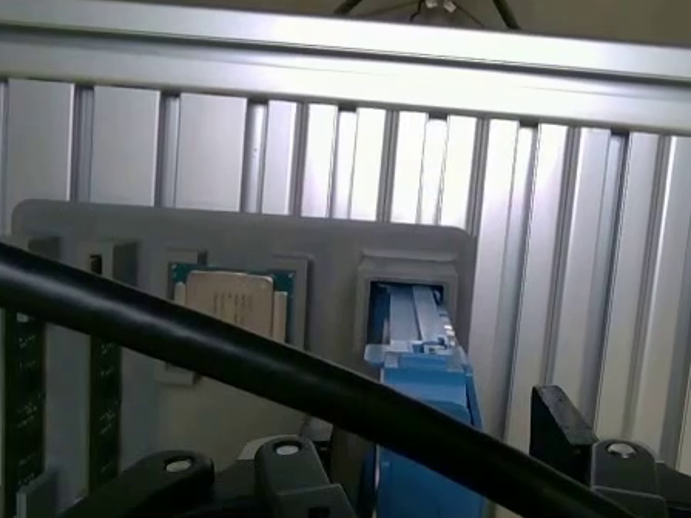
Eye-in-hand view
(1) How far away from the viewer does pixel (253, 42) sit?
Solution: Roughly 26.8 cm
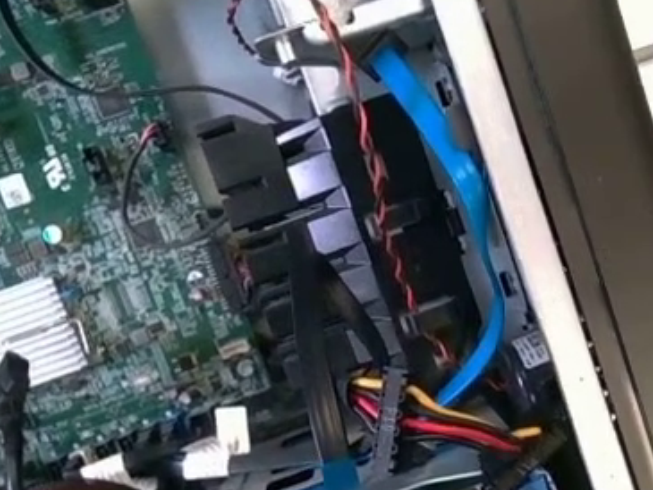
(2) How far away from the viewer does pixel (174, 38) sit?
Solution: Roughly 34.6 cm
